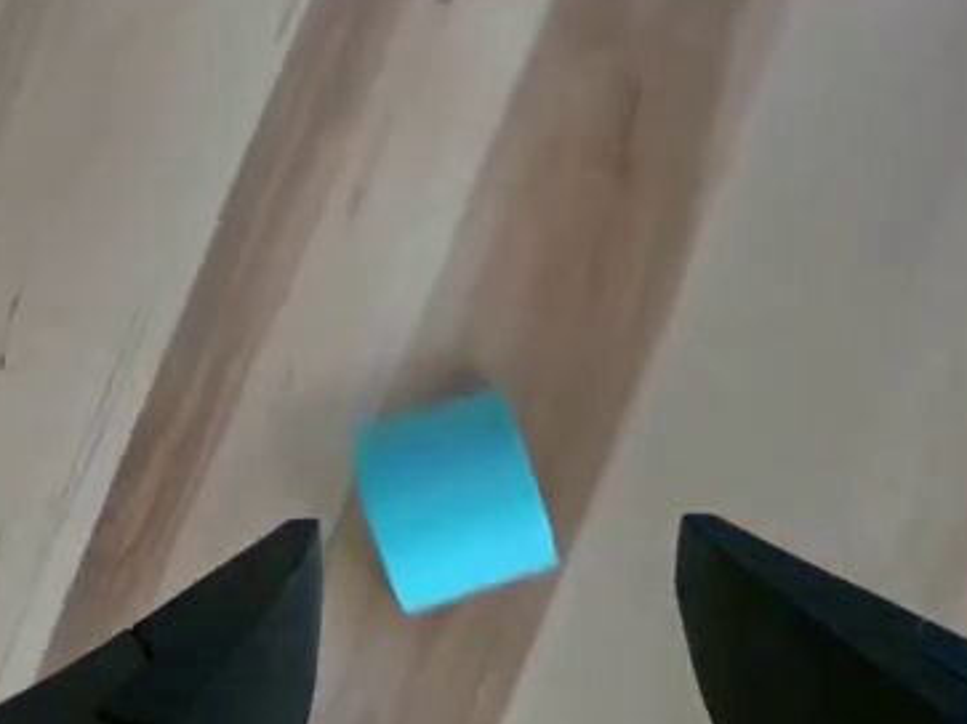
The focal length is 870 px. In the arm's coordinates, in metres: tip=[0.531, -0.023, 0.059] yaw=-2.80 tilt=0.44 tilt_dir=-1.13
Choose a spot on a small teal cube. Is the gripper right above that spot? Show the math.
Small teal cube: pixel (454, 501)
Going straight down, the gripper lands at: (498, 529)
Error right in the image: about -0.008 m
Error up in the image: about 0.005 m
Image right, in the arm's axes = (cos(yaw), sin(yaw)) = (cos(-2.80), sin(-2.80)) = (-0.942, -0.335)
Image up, in the arm's axes = (-sin(yaw), cos(yaw)) = (0.335, -0.942)
Move = error right * image right + error up * image up = -0.008 * (-0.942, -0.335) + 0.005 * (0.335, -0.942) = (0.009, -0.002) m
Goal = tip + move = (0.531, -0.023) + (0.009, -0.002) = (0.540, -0.025) m
Distance to move = sqrt(0.009^2 + (-0.002)^2) = 0.009 m
Lined up (within 0.02 m)? 0.009 < 0.02, so yes
